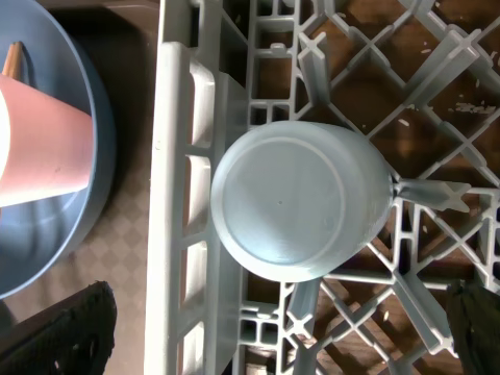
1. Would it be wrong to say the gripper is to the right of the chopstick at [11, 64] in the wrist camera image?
no
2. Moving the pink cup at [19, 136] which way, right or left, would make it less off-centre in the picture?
right
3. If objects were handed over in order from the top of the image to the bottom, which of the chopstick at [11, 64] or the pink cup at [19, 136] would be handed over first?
the chopstick
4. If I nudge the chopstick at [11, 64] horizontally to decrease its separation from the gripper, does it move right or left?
right
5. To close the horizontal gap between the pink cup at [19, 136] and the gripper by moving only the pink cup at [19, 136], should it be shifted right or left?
right
